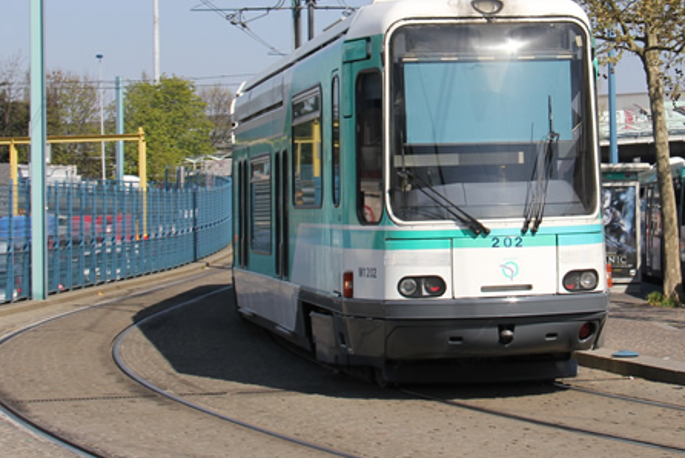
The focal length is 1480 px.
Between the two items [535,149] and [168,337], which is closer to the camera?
[535,149]

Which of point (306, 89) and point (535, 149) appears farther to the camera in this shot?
point (306, 89)

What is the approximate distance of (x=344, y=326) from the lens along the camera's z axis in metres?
12.7

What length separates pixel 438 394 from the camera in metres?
13.7

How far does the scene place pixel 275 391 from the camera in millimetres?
14222

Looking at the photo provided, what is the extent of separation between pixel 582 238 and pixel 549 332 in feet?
2.71

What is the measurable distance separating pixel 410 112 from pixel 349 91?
687mm

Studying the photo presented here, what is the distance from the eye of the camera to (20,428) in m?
12.1

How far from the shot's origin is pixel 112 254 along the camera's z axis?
36149 mm

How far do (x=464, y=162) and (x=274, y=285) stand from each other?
4.90m

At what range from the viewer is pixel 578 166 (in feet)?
40.5

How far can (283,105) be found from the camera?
16.0m

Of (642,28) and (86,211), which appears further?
(86,211)

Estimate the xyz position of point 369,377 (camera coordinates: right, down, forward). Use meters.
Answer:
(0.27, 1.44, 14.55)

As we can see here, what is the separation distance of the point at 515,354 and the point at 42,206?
18.0 metres

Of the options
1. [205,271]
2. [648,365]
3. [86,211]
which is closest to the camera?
[648,365]

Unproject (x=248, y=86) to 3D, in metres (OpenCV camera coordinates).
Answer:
(-1.28, -1.92, 20.03)

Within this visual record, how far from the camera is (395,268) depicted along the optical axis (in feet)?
39.5

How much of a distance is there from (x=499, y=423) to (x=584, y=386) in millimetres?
2498

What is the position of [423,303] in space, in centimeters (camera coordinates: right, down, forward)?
(66, 60, 1206)

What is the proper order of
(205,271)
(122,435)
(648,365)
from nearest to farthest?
(122,435)
(648,365)
(205,271)

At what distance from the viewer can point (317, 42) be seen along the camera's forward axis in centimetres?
1471

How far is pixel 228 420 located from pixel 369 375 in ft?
8.53
